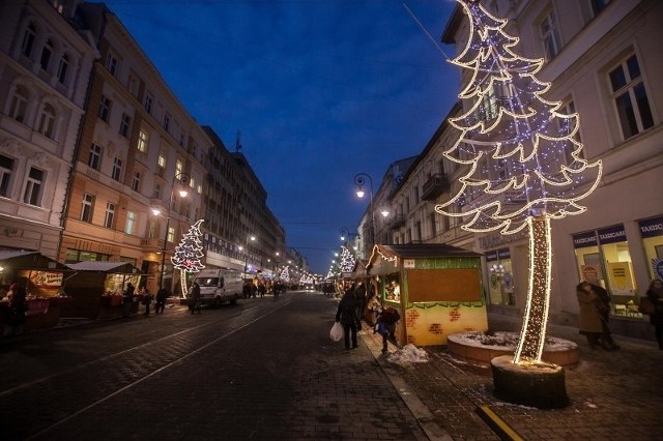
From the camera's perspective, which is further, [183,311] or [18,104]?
[183,311]

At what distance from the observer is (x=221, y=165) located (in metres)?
50.8

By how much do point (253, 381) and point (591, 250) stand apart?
40.9 ft

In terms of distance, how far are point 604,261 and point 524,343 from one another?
8596mm

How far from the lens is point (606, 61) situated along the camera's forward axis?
11.4 m

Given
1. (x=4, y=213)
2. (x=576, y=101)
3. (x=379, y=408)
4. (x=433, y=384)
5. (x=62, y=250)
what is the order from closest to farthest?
(x=379, y=408) < (x=433, y=384) < (x=576, y=101) < (x=4, y=213) < (x=62, y=250)

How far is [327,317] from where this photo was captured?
19.7m

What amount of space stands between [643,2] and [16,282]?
76.5 ft

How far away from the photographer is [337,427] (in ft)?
14.6

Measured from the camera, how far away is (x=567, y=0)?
1323 centimetres

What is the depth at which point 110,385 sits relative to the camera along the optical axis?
606 centimetres

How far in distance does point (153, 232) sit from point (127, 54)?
15439mm

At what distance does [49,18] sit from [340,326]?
24119mm

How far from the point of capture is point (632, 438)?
3889mm

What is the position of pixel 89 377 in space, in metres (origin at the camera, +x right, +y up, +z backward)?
(-4.81, -3.12, -6.59)

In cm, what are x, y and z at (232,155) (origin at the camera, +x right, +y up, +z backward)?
(-1861, 1218, -6234)

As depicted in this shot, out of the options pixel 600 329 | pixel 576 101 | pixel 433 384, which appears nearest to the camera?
pixel 433 384

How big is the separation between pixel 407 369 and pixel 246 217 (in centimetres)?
6110

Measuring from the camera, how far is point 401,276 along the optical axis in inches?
406

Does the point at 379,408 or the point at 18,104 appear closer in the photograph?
the point at 379,408

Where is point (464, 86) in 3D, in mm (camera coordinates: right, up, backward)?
(8499, 8565, -21156)

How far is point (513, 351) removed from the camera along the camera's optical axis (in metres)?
7.05
